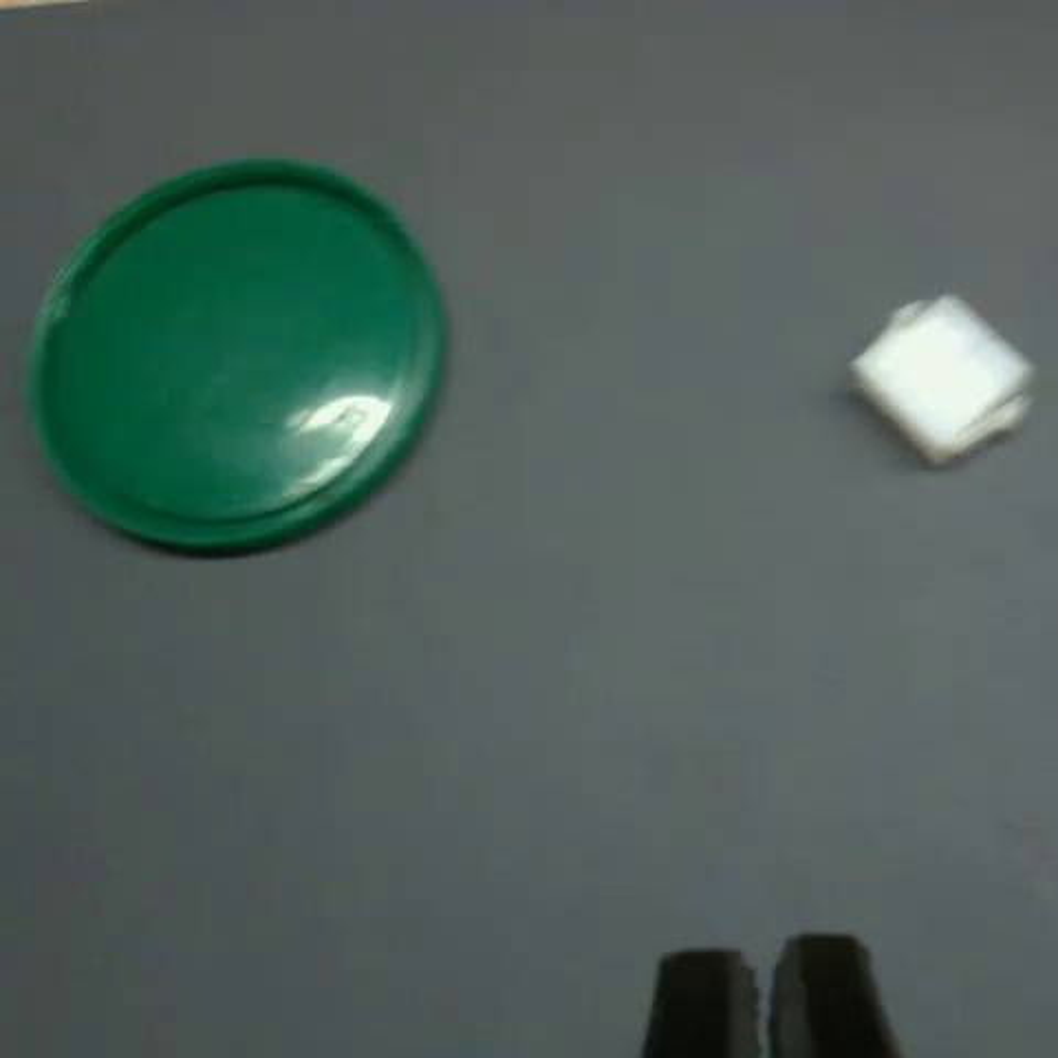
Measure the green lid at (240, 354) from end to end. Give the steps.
Physical size: about 8.8 cm
Edge pixels: (57, 477), (411, 241)
Size in the image = sqrt((411 - 57)^2 + (477 - 241)^2) = 425 px
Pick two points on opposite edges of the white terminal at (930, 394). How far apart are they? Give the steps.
Physical size: about 2.7 cm
Edge pixels: (897, 428), (993, 332)
Size in the image = sqrt((993 - 897)^2 + (428 - 332)^2) = 136 px
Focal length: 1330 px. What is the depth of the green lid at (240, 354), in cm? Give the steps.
Depth = focal length * physical size / size in the image = 1330 * 8.8 / 425 = 27.5 cm
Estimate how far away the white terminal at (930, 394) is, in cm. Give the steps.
Depth = focal length * physical size / size in the image = 1330 * 2.7 / 136 = 26.4 cm
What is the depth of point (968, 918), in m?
0.239
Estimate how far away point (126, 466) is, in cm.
28.2
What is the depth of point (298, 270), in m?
0.294
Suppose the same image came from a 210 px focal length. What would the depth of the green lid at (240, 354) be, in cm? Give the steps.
Depth = focal length * physical size / size in the image = 210 * 8.8 / 425 = 4.3 cm
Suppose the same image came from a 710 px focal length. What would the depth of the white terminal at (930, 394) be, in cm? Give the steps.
Depth = focal length * physical size / size in the image = 710 * 2.7 / 136 = 14.1 cm
